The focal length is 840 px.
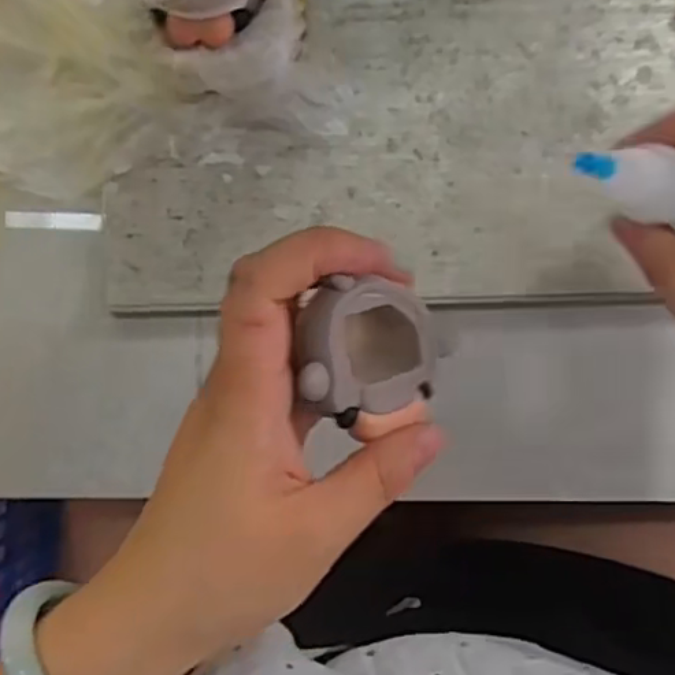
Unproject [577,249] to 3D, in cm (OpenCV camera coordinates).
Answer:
(9.7, -3.5, 33.7)

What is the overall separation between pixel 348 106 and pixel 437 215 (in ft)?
0.188

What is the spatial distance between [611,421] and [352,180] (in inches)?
5.84

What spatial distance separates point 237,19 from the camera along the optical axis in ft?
1.008

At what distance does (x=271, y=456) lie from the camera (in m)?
0.230

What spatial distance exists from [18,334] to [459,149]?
20.1cm

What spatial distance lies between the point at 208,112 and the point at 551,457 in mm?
199

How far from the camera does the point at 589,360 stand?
35.3 cm

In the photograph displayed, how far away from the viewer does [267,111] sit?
32.7 cm

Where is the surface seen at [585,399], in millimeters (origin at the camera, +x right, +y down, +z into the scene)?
(105, 26, 353)

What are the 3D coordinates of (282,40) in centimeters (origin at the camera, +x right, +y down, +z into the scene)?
(-1.9, -10.8, 31.0)

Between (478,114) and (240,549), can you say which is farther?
(478,114)

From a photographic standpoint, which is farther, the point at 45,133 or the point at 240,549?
the point at 45,133

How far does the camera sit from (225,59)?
31.1cm

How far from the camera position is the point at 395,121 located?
0.345 m

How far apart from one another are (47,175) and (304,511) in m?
0.200

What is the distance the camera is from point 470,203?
1.127ft

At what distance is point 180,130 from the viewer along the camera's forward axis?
1.102ft

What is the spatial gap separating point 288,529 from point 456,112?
19.6 cm

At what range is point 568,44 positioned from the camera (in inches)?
13.52
